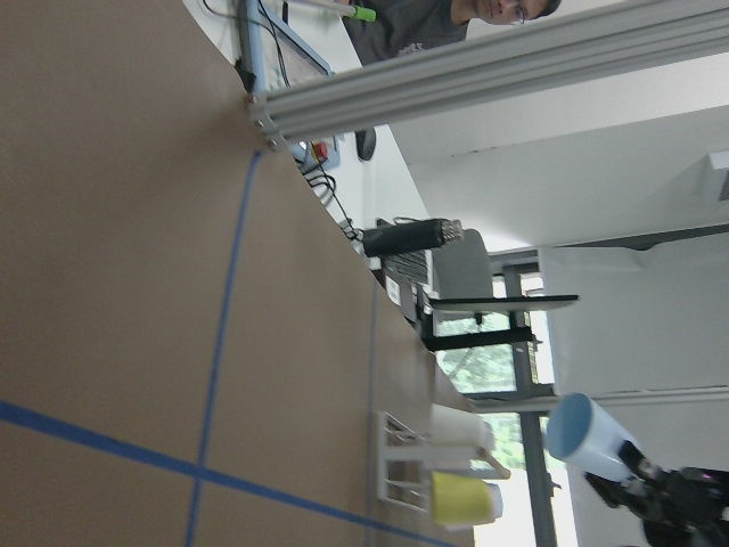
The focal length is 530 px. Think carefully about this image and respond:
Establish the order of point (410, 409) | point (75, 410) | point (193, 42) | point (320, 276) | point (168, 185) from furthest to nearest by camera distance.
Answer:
point (410, 409) > point (320, 276) > point (193, 42) > point (168, 185) > point (75, 410)

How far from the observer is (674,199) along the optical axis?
273.2cm

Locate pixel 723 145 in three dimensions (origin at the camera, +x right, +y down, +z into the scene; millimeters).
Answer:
(1604, -587, 2356)

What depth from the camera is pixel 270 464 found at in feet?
1.820

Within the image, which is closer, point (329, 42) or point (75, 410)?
point (75, 410)

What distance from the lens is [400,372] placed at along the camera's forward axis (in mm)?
1029

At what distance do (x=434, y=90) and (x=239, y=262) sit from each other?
0.883 ft

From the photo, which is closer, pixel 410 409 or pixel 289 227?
pixel 289 227

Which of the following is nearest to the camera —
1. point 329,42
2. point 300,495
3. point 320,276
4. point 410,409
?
point 300,495

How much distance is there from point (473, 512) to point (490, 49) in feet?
2.090

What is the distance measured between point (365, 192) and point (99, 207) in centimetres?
92.7

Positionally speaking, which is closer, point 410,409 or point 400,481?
point 400,481

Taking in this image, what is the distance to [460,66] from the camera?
0.522m

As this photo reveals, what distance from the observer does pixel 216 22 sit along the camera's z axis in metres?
0.758

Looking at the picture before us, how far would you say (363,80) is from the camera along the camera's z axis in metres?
0.560

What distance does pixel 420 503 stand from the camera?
1014mm

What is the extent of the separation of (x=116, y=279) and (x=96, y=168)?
3.28 inches

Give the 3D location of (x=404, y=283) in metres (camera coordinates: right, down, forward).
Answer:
(0.096, 0.016, 1.279)

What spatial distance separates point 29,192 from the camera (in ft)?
1.098

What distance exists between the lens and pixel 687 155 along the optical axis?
2435 mm

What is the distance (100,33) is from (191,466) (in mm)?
353

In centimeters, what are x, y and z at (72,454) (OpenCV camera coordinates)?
(-18.8, 11.4, 34.0)

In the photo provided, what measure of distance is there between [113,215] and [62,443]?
0.541 ft
